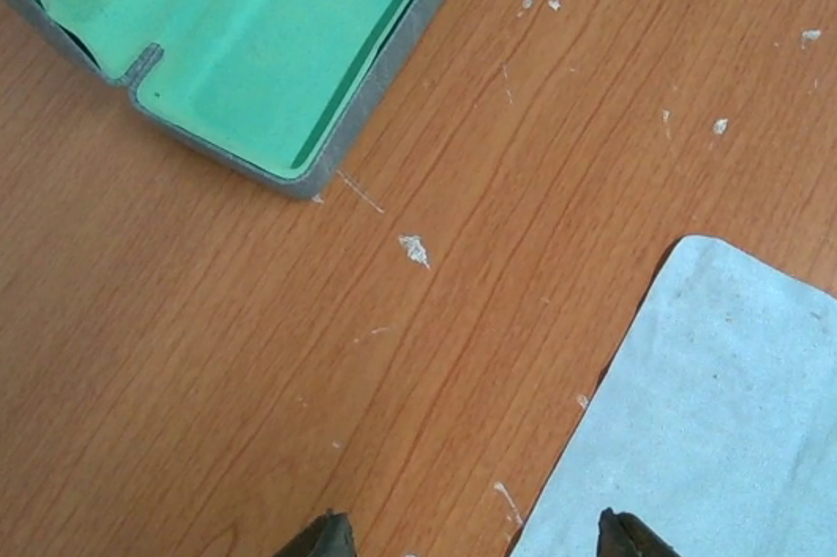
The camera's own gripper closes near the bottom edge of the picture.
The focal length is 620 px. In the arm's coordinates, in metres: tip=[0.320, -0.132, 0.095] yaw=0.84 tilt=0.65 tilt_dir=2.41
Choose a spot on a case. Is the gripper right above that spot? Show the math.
Case: pixel (262, 54)
Spot straight below the gripper: (477, 514)
Gap right in the picture ≈ -0.072 m
Gap up in the picture ≈ 0.151 m
Picture right, in the arm's axes = (cos(yaw), sin(yaw)) = (cos(0.84), sin(0.84)) = (0.667, 0.745)
Picture up, in the arm's axes = (-sin(yaw), cos(yaw)) = (-0.745, 0.667)
Move = gap right * picture right + gap up * picture up = -0.072 * (0.667, 0.745) + 0.151 * (-0.745, 0.667) = (-0.161, 0.047) m
Target = tip + move = (0.320, -0.132) + (-0.161, 0.047) = (0.159, -0.085) m
Distance to move = sqrt((-0.161)^2 + 0.047^2) = 0.168 m
Lined up (within 0.02 m)? 0.168 >= 0.02, so no
